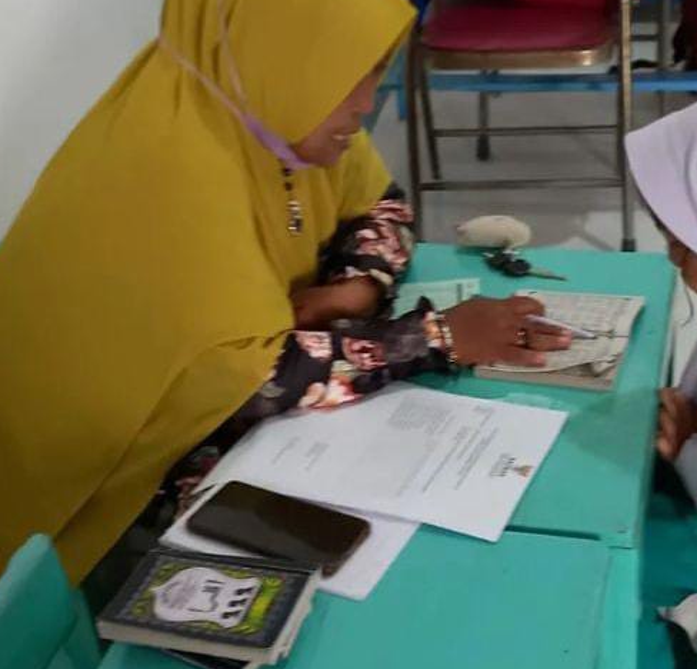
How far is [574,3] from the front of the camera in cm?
238

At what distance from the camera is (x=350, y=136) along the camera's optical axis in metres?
1.48

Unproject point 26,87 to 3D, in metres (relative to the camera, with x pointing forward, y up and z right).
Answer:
(2.09, 0.48, -0.63)

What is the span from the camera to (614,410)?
3.81 feet

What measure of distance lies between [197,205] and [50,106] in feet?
3.44

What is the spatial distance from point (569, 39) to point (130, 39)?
1.11 m

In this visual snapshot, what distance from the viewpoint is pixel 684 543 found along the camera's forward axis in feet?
4.08

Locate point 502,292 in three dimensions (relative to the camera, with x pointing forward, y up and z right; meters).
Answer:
(1.44, 0.06, 0.21)

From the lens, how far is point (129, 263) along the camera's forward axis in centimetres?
128

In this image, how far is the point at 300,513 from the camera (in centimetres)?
101

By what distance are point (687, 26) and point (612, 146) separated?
45 cm

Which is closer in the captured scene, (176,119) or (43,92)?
(176,119)

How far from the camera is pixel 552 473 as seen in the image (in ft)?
3.49

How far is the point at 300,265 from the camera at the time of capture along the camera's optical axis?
5.13 ft

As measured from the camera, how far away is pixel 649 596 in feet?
4.33

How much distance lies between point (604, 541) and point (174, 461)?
57cm

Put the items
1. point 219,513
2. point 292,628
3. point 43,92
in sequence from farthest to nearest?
point 43,92 > point 219,513 > point 292,628

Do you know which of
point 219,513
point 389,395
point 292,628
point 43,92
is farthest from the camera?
point 43,92

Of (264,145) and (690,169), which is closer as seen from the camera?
(690,169)

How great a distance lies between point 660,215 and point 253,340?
1.59ft

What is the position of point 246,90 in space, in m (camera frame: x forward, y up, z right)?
(1.39, 0.32, -0.13)

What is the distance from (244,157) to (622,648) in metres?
0.80

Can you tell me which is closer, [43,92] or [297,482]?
[297,482]
